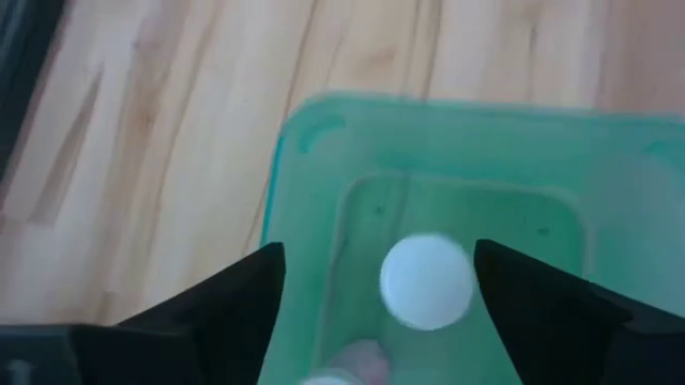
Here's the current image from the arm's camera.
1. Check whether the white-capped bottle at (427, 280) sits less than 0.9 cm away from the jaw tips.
No
